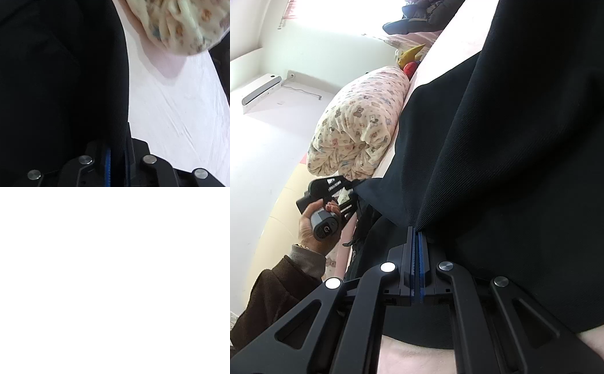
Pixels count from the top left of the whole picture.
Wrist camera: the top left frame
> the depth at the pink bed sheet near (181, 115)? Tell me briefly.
Along the camera's viewing axis, the pink bed sheet near (181, 115) is 0.334 m out.
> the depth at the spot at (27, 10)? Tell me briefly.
Along the camera's viewing axis, the spot at (27, 10) is 0.131 m out.
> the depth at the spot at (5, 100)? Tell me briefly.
Along the camera's viewing axis, the spot at (5, 100) is 0.108 m out.
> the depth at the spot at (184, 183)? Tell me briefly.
Along the camera's viewing axis, the spot at (184, 183) is 0.067 m out.
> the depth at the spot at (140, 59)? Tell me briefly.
Along the camera's viewing axis, the spot at (140, 59) is 0.273 m out.
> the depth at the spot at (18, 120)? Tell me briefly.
Along the camera's viewing axis, the spot at (18, 120) is 0.111 m out.
